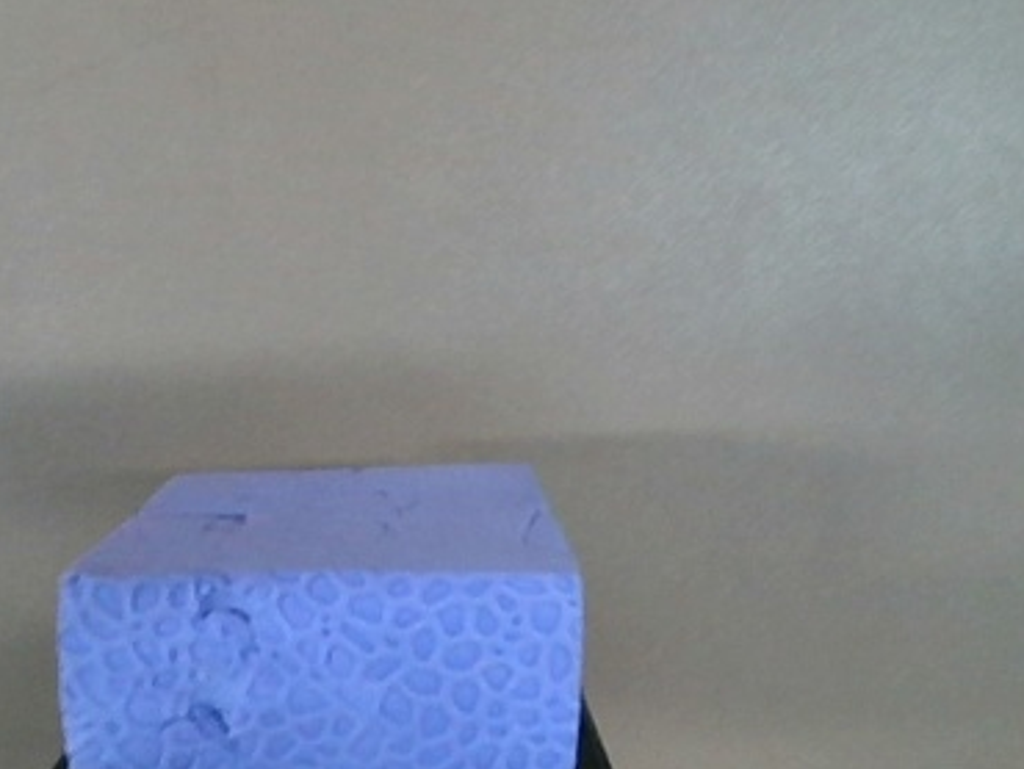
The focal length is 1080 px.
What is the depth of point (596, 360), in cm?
24.4
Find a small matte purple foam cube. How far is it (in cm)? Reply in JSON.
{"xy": [319, 665], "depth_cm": 11.8}
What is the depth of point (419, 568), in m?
0.119
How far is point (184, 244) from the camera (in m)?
0.248
